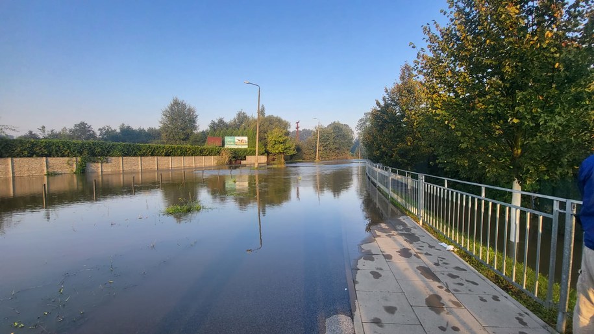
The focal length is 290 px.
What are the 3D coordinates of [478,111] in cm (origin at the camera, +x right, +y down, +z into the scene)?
(303, -92, 486)

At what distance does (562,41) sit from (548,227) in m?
5.82

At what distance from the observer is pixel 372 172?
1905 centimetres

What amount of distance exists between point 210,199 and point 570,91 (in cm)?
1062

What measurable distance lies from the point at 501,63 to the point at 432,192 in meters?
2.91

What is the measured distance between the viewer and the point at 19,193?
1369 centimetres

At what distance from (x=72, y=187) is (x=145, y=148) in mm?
20628

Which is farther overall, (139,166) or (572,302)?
(139,166)

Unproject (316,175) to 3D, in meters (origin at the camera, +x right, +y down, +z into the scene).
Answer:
(1.58, 0.66, 23.67)

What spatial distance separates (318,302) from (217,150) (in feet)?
153

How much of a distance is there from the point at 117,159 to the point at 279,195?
89.3 feet

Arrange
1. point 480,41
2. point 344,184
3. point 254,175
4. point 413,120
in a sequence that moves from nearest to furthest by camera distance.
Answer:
point 480,41
point 413,120
point 344,184
point 254,175

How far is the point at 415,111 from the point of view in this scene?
927 centimetres

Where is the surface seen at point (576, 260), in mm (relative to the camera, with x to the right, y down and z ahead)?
(5358, 1784, 5590)

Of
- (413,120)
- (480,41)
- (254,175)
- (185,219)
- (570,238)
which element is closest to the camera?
(570,238)

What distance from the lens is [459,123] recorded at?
5.11 metres

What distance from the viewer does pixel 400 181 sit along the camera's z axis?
31.8 ft

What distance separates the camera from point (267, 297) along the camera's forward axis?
3.61m

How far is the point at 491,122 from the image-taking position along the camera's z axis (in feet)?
16.8

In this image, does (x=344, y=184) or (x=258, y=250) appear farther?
(x=344, y=184)

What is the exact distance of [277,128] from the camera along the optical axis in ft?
177

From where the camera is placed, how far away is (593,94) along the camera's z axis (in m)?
3.99

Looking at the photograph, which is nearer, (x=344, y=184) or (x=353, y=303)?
(x=353, y=303)
